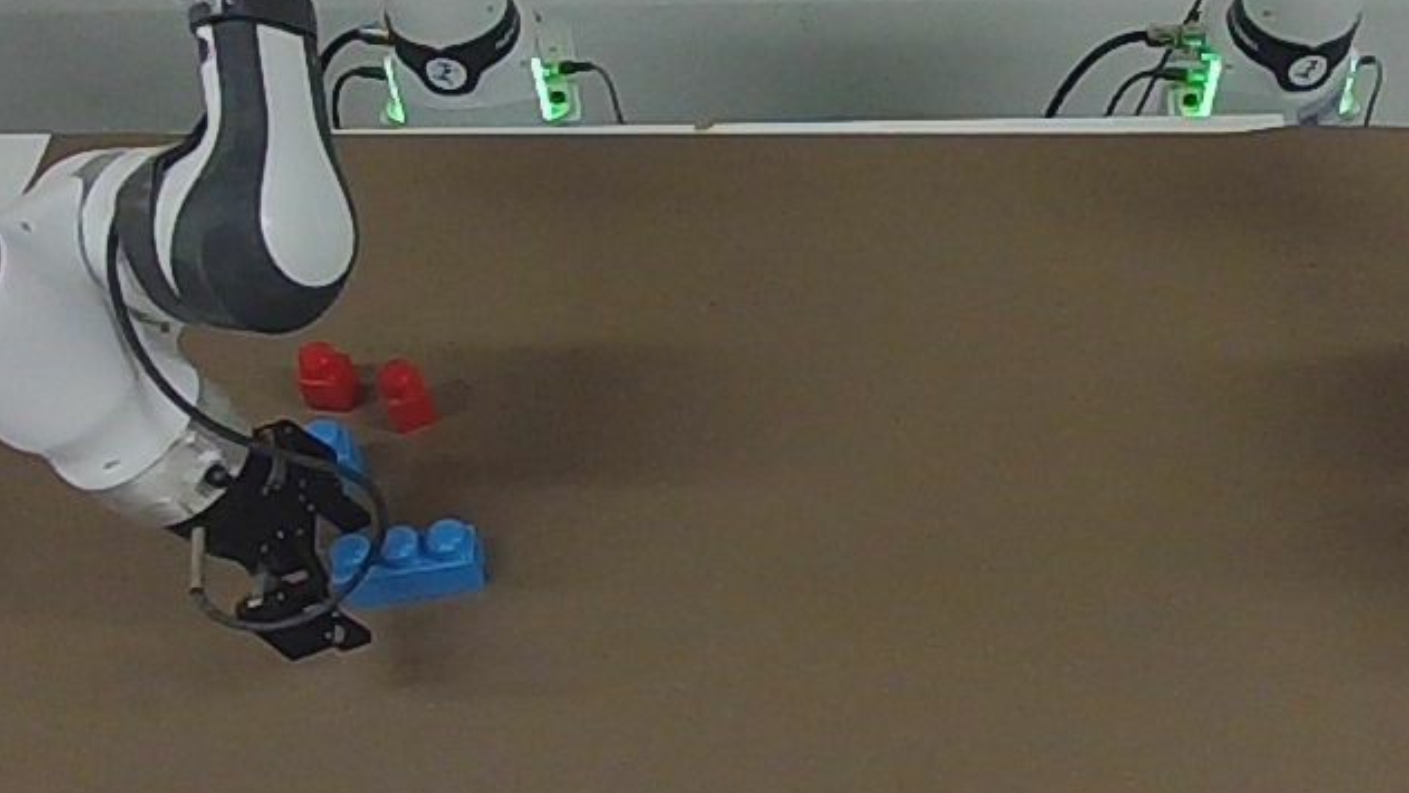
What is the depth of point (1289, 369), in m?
1.097
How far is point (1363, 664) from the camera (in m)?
0.948
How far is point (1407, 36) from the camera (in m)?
2.002
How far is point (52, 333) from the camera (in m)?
0.661
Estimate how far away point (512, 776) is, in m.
0.894
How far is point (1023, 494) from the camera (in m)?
1.024
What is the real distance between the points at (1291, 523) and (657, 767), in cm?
48.8
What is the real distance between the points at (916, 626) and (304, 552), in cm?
40.3
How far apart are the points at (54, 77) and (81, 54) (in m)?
0.065
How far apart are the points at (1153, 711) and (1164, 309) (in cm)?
35.4
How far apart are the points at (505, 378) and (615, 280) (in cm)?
12.6
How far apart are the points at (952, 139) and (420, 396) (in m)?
0.516
